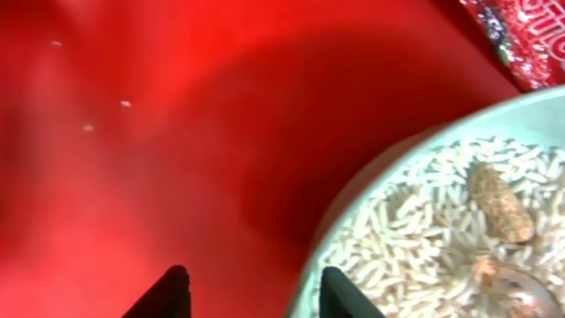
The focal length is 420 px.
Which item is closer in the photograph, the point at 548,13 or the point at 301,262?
the point at 548,13

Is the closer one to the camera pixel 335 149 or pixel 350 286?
pixel 350 286

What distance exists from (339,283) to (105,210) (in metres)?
0.075

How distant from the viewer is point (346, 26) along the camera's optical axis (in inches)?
4.56

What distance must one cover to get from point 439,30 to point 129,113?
0.090 meters

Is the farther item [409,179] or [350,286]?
[409,179]

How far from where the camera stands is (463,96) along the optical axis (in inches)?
4.75

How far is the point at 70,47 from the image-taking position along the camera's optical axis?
0.114m

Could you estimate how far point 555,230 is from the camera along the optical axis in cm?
11.8

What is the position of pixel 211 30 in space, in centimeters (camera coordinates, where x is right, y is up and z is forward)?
(-2.0, 3.6, 11.4)

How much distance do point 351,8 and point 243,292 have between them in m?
0.088

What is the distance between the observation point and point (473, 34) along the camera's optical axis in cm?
11.7

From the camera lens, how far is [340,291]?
81 mm

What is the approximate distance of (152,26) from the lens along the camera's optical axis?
114 mm

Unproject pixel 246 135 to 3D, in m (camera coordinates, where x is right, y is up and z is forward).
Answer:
(-0.011, 0.007, 0.120)

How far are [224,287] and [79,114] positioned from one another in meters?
0.066

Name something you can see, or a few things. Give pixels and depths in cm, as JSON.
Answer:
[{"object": "red tray", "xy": [104, 69], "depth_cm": 11.5}]

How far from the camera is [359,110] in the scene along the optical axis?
12.0 cm
